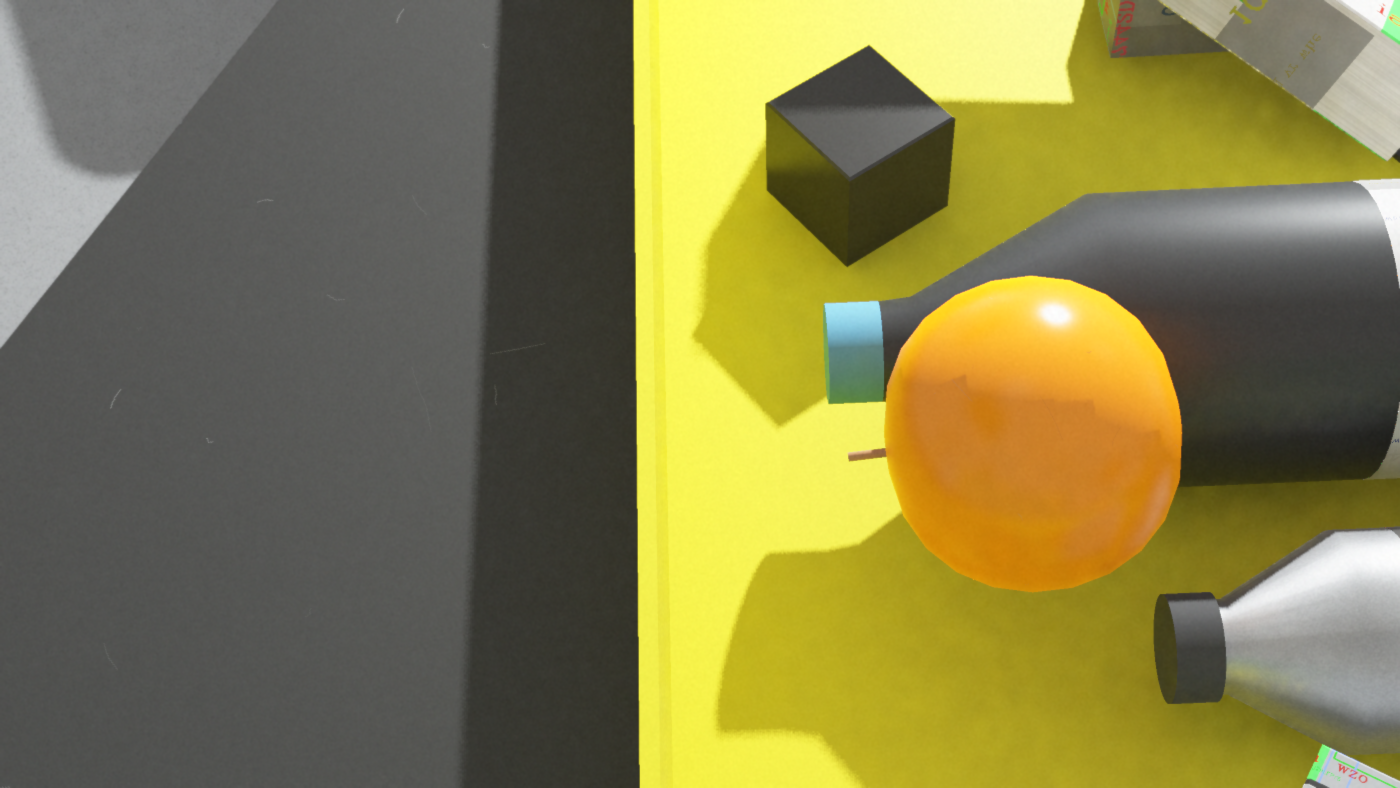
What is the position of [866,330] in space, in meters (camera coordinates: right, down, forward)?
(0.048, -0.018, 0.582)

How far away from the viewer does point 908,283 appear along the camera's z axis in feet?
2.189

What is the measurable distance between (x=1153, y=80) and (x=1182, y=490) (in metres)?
0.176

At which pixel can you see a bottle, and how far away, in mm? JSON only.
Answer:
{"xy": [1222, 313], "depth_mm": 550}

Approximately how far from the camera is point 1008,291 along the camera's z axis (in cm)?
50.8

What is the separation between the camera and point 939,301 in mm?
581

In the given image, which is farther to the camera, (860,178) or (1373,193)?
(860,178)

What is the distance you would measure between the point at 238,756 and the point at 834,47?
334 millimetres

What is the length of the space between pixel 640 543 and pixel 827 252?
18.3 cm

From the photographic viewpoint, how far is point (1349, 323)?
549 millimetres

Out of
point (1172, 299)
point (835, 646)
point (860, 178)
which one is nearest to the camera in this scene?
point (1172, 299)

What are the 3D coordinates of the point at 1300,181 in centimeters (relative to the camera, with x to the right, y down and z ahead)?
(20.6, -7.3, 68.7)

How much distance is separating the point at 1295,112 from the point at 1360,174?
3.5cm

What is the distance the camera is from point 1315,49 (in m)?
0.660

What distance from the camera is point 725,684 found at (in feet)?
1.907

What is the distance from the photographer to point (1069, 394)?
0.484m

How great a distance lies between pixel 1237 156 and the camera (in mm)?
695

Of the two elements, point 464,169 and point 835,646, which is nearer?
point 835,646
